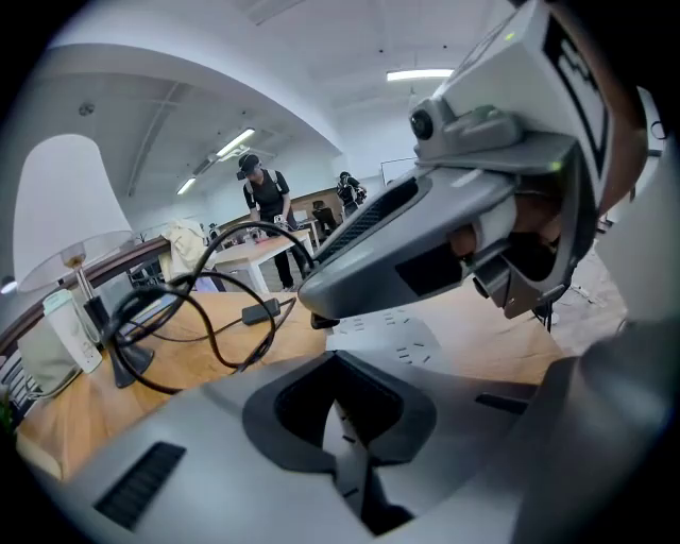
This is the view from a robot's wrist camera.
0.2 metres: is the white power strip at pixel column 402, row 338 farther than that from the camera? no
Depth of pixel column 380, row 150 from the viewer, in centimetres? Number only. 297.5
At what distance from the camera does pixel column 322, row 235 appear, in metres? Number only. 3.931
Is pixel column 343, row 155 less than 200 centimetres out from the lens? no
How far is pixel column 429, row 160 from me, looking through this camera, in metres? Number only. 0.093
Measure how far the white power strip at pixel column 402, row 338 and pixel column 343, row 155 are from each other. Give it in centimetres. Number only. 410.4
